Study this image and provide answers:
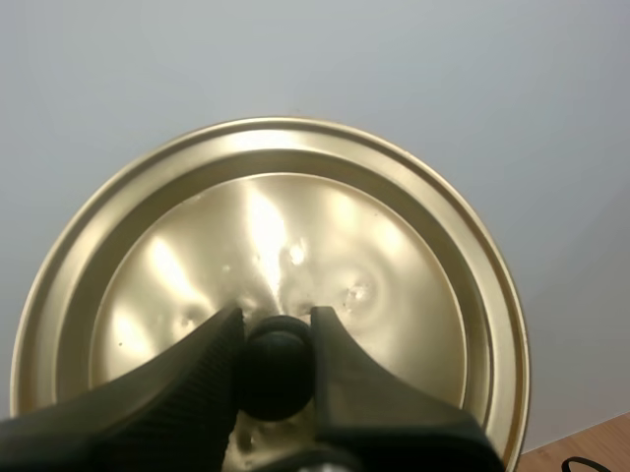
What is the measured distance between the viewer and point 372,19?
33.3cm

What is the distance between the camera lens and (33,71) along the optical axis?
322 mm

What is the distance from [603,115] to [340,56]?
28.1 centimetres

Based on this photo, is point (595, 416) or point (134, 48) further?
point (595, 416)

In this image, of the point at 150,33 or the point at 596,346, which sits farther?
the point at 596,346

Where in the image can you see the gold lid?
(271, 285)

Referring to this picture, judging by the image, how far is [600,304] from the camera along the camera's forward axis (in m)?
0.475

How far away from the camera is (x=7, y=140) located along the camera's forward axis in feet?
1.103

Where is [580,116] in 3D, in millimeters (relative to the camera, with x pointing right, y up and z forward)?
(264, 121, 387)

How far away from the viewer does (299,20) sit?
328 mm

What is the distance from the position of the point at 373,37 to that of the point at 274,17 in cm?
8.8

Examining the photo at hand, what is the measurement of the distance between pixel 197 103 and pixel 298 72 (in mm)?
95

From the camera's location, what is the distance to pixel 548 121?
384mm

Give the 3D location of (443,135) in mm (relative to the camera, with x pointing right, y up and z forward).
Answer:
(119, 98, 375)

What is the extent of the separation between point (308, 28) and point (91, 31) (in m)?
0.182

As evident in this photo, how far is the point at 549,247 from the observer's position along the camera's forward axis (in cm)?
43.5

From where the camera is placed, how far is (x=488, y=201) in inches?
15.95

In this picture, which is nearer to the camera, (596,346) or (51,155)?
(51,155)
